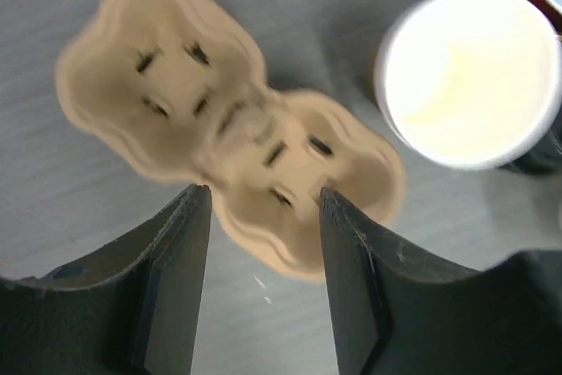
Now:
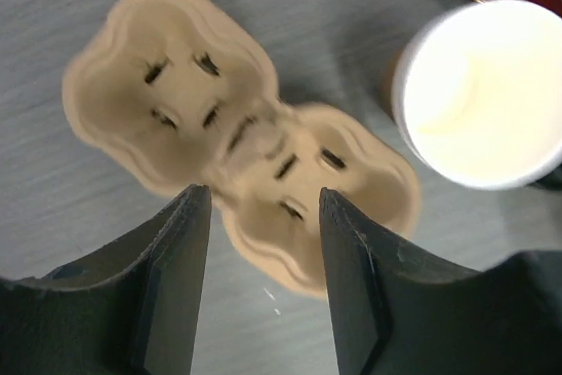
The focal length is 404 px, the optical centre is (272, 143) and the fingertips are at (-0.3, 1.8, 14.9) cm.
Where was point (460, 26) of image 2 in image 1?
[438, 10]
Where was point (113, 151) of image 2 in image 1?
[106, 136]
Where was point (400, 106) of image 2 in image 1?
[382, 88]
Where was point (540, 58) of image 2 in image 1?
[514, 42]
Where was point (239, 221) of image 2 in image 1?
[229, 205]
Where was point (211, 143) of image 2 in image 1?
[202, 129]
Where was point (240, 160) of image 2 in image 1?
[229, 144]
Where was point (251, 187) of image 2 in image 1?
[241, 172]
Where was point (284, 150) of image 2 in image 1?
[272, 136]
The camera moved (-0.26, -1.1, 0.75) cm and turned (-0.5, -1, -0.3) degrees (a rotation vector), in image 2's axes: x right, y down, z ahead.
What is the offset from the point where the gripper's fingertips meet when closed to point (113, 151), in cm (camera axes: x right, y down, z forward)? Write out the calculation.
Match in image 1: (106, 136)
Lens distortion: small
Without the rotation = (106, 136) rotated by (0.5, 1, 0.3) degrees = (114, 132)
Shift in y = 132 - 151 = -19 px
Pixels from centre = 132 - 143 = -11 px
Depth = (focal length * move down - pixels from centre * move ahead) / shift = (404 * (-1.1) - (-11) * 0.75) / (-19) = (-444.4 - (-8.25)) / (-19) = -436.15 / (-19) = 23.0 cm
Right of the camera = (x - centre x) * depth / focal length = (113 - 272) * 23.0 / 404 = -9.1 cm
Down from the camera = (y - centre y) * depth / focal length = (151 - 143) * 23.0 / 404 = 0.5 cm
Offset = (right, down, depth) - fingertips = (-9.1, 0.5, 23.0) - (-0.3, 1.8, 14.9) = (-8.8, -1.3, 8.1) cm
Between the fingers? no
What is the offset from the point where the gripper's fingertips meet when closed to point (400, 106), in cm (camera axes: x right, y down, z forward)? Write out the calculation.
Match in image 1: (382, 88)
Lens distortion: small
Without the rotation = (382, 88) rotated by (0.5, 1, 0.3) degrees = (390, 85)
Shift in y = 85 - 106 = -21 px
Pixels from centre = 85 - 143 = -58 px
Depth = (focal length * move down - pixels from centre * move ahead) / shift = (404 * (-1.1) - (-58) * 0.75) / (-21) = (-444.4 - (-43.5)) / (-21) = -400.9 / (-21) = 19.1 cm
Right of the camera = (x - centre x) * depth / focal length = (400 - 272) * 19.1 / 404 = 6.1 cm
Down from the camera = (y - centre y) * depth / focal length = (106 - 143) * 19.1 / 404 = -1.7 cm
Offset = (right, down, depth) - fingertips = (6.1, -1.7, 19.1) - (-0.3, 1.8, 14.9) = (6.4, -3.5, 4.2) cm
Between the fingers? no
